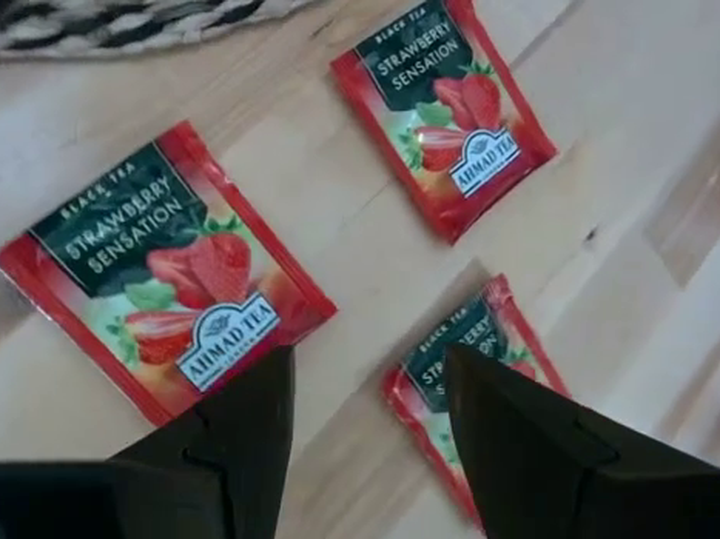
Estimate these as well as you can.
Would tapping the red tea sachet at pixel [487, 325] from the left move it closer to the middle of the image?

No

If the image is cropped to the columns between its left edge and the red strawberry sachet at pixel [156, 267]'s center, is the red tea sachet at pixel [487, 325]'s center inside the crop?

No

